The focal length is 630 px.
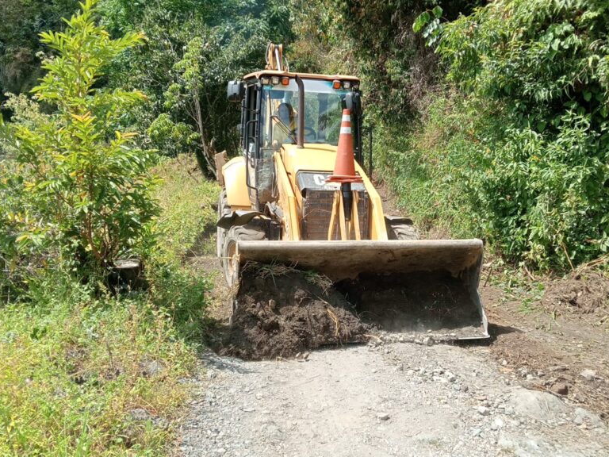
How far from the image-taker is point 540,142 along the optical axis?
7.74 m

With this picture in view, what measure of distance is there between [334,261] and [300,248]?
0.37 m

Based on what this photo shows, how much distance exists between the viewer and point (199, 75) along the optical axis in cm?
1747

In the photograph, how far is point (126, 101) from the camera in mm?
5850

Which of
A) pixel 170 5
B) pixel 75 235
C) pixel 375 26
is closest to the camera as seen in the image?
pixel 75 235

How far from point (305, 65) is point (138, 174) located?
1529cm

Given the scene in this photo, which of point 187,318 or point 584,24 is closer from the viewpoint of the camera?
point 187,318

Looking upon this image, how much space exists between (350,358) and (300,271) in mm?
943

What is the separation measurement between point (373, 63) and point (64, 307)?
10.4 m

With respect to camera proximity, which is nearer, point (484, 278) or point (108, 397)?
point (108, 397)

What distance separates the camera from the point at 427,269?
20.0 ft

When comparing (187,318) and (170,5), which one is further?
(170,5)

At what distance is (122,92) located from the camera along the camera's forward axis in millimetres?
5773

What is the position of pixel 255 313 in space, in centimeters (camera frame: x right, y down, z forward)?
(-43, 76, 562)

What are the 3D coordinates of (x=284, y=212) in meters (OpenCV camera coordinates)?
(-0.21, -0.17, 6.71)

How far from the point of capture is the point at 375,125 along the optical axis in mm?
14722

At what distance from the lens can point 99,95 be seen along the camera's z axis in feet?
18.8

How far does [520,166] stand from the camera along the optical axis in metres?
7.81

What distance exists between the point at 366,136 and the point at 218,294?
842 cm

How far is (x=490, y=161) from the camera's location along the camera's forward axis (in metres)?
8.41

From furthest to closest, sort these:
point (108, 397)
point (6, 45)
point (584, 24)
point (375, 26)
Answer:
point (6, 45), point (375, 26), point (584, 24), point (108, 397)

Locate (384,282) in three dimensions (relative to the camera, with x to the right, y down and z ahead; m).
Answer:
(0.77, 0.52, 6.06)

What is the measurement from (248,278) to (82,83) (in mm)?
2275
